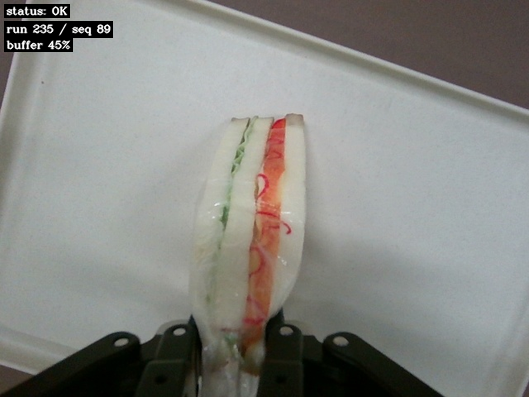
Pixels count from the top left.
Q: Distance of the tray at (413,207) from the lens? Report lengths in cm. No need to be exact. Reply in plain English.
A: The tray at (413,207) lies at roughly 21 centimetres from the camera.
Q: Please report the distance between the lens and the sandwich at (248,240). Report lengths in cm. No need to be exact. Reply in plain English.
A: The camera depth at the sandwich at (248,240) is 13 centimetres.
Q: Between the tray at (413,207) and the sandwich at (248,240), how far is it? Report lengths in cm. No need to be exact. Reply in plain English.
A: The sandwich at (248,240) and the tray at (413,207) sit about 13 centimetres from each other.
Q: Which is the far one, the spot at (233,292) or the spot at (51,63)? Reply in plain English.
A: Between the spot at (233,292) and the spot at (51,63), the one lying at greater depth is the spot at (51,63).
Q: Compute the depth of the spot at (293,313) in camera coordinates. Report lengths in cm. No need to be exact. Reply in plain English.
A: From where the picture was taken, the spot at (293,313) is about 22 centimetres away.
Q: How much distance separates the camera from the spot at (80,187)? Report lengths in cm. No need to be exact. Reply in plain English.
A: Seen from the camera, the spot at (80,187) lies at a depth of 22 centimetres.
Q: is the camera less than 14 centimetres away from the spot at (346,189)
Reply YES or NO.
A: NO.
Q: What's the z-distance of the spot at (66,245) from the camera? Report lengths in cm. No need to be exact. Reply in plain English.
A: From the lens, the spot at (66,245) is about 22 centimetres away.
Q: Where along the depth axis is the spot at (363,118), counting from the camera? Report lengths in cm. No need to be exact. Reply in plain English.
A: Relative to the camera, the spot at (363,118) sits at a depth of 21 centimetres.
